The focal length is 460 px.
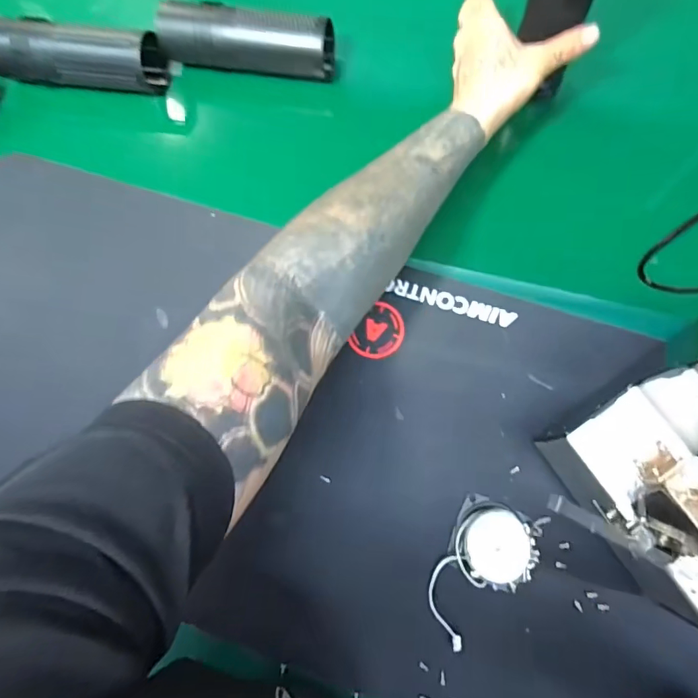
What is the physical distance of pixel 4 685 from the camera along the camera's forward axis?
0.436 feet

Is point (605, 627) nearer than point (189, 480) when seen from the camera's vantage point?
No

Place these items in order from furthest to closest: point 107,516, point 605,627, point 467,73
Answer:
point 467,73, point 605,627, point 107,516

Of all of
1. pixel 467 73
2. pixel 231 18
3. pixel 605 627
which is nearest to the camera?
pixel 605 627

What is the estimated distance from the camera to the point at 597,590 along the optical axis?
0.317 metres

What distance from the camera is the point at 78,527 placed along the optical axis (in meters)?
0.167

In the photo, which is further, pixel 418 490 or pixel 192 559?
pixel 418 490

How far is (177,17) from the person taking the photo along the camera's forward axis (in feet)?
1.444

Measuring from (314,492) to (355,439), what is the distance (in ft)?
0.157

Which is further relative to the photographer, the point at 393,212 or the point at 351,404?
the point at 351,404

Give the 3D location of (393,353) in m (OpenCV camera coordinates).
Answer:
(0.039, 0.002, 0.373)

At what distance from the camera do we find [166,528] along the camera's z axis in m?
0.183

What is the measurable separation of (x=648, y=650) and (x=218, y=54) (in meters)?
0.617

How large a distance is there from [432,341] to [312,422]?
0.377ft

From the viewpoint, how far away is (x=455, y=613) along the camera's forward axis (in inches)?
12.79

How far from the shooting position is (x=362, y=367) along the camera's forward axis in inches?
14.63

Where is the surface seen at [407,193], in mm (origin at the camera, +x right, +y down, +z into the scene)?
(43, -110, 310)

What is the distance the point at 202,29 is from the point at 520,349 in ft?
1.416

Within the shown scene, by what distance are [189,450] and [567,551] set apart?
274mm

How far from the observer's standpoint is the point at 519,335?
0.366 metres

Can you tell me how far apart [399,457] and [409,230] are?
0.171m

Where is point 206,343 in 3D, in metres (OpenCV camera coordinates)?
(-0.068, -0.004, 0.233)

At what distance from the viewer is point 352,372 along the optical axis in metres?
0.371
